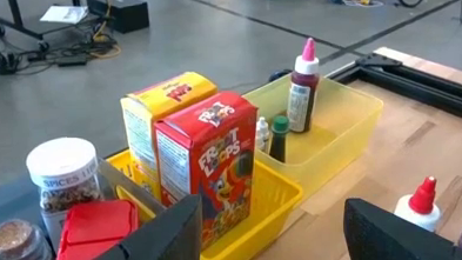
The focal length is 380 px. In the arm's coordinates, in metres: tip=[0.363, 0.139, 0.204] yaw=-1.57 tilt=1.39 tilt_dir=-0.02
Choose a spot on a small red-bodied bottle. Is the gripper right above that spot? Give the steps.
Small red-bodied bottle: pixel (305, 75)
Spot straight below the gripper: below the image
Offset right in the image ~ 0.075 m
Offset up in the image ~ 0.348 m
Image right, in the arm's axes = (cos(yaw), sin(yaw)) = (cos(-1.57), sin(-1.57)) = (0.001, -1.000)
Image up, in the arm's axes = (-sin(yaw), cos(yaw)) = (1.000, 0.001)
Move = offset right * image right + offset up * image up = 0.075 * (0.001, -1.000) + 0.348 * (1.000, 0.001) = (0.348, -0.075) m
Target = tip + move = (0.363, 0.139) + (0.348, -0.075) = (0.711, 0.064) m
Distance to move = sqrt(0.348**2 + (-0.075)**2) = 0.356 m
Lined up (within 0.02 m)? 0.356 >= 0.02, so no
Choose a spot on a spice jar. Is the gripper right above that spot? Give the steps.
Spice jar: pixel (62, 160)
Spot straight below the gripper: below the image
Offset right in the image ~ -0.122 m
Offset up in the image ~ 0.130 m
Image right, in the arm's axes = (cos(yaw), sin(yaw)) = (cos(-1.57), sin(-1.57)) = (0.001, -1.000)
Image up, in the arm's axes = (-sin(yaw), cos(yaw)) = (1.000, 0.001)
Move = offset right * image right + offset up * image up = -0.122 * (0.001, -1.000) + 0.130 * (1.000, 0.001) = (0.130, 0.122) m
Target = tip + move = (0.363, 0.139) + (0.130, 0.122) = (0.493, 0.261) m
Distance to move = sqrt(0.130**2 + 0.122**2) = 0.178 m
Lined up (within 0.02 m)? 0.178 >= 0.02, so no
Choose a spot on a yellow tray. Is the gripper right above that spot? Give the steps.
Yellow tray: pixel (276, 193)
Spot straight below the gripper: below the image
Offset right in the image ~ 0.035 m
Offset up in the image ~ 0.187 m
Image right, in the arm's axes = (cos(yaw), sin(yaw)) = (cos(-1.57), sin(-1.57)) = (0.001, -1.000)
Image up, in the arm's axes = (-sin(yaw), cos(yaw)) = (1.000, 0.001)
Move = offset right * image right + offset up * image up = 0.035 * (0.001, -1.000) + 0.187 * (1.000, 0.001) = (0.187, -0.035) m
Target = tip + move = (0.363, 0.139) + (0.187, -0.035) = (0.550, 0.104) m
Distance to move = sqrt(0.187**2 + (-0.035)**2) = 0.190 m
Lined up (within 0.02 m)? 0.190 >= 0.02, so no
